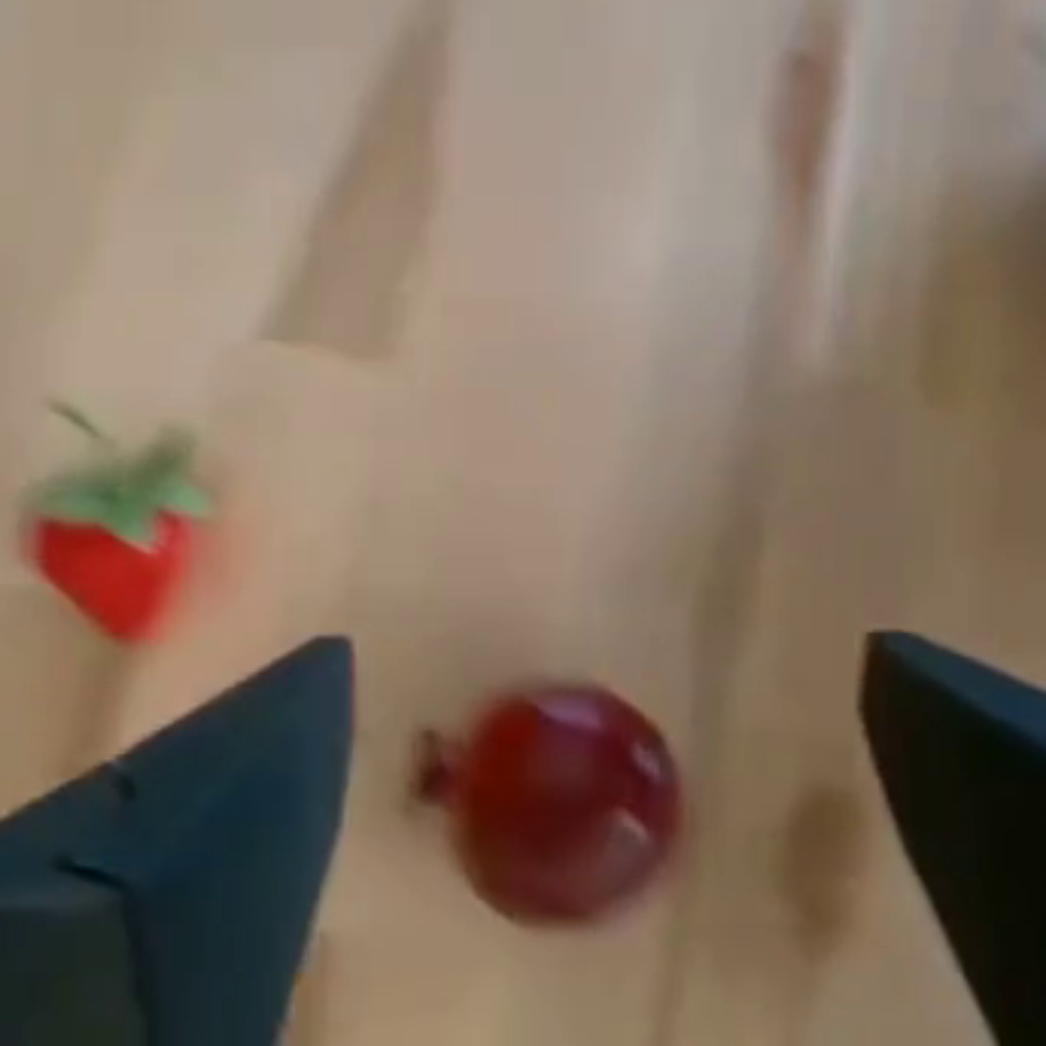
Can the hand, opened 20 mm, get around the dark red pomegranate? Return JSON.
Answer: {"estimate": false}
Find the distance between the dark red pomegranate at (561, 804) and the strawberry at (110, 548). (Unit: millimeters) Return JSON.
Answer: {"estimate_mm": 102}
What is the depth value of the strawberry? (Unit: millimeters) Return JSON.
Answer: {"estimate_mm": 196}
